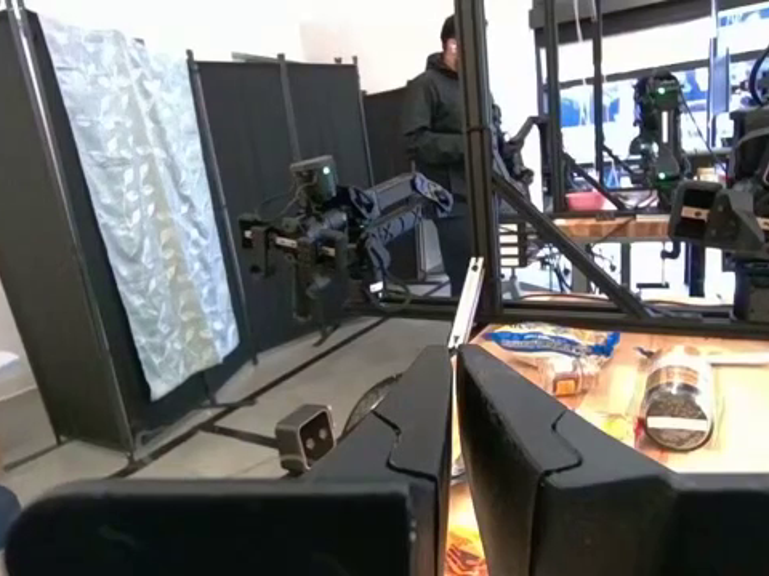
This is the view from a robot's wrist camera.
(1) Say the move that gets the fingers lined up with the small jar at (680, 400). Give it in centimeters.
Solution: 21.8 cm to the right and 19.3 cm down
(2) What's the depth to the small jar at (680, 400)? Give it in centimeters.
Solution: 44.6 cm
